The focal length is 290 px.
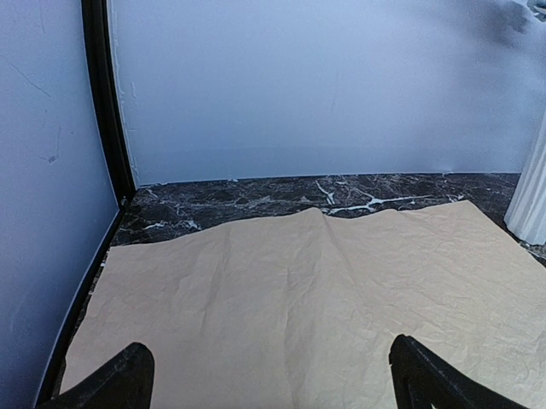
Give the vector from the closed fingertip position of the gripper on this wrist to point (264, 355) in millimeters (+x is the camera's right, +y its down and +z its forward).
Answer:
(-3, 54, 99)

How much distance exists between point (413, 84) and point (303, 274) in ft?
1.259

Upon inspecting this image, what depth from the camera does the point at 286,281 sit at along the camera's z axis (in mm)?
254

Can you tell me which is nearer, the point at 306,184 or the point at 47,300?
the point at 47,300

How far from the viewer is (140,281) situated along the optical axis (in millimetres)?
258

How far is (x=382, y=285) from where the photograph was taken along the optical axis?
258 mm

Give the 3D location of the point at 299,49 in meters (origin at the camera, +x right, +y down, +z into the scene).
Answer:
(0.049, -0.232, 0.394)

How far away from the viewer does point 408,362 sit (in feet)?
0.256

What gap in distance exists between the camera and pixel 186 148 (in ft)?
1.507

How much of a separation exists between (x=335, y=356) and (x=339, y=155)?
1.189 ft

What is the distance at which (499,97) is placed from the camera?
439 millimetres

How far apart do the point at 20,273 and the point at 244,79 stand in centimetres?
38.4

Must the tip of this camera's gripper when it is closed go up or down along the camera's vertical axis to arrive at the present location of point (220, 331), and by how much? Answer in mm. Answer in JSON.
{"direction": "down", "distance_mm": 43}

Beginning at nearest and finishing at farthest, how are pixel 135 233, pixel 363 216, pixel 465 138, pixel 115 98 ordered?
pixel 135 233, pixel 363 216, pixel 115 98, pixel 465 138

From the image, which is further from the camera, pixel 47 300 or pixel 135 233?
pixel 135 233

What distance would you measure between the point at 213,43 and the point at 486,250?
0.467 metres

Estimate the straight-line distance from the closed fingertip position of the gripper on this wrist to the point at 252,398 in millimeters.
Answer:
102

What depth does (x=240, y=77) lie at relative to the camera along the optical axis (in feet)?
1.344

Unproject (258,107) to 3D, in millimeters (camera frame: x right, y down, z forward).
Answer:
(-11, -151, 436)

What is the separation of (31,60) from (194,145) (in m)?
0.284

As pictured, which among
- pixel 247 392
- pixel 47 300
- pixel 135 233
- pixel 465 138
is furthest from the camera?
pixel 465 138

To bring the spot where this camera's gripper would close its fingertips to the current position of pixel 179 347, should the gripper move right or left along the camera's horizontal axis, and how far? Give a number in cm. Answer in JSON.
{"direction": "left", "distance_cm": 6.6}

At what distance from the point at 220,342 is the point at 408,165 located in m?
0.467

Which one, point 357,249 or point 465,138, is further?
point 465,138

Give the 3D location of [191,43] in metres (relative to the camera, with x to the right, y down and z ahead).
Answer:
(-0.109, -0.236, 0.375)

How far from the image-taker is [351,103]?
44.2 cm

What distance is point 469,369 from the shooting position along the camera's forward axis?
0.557 feet
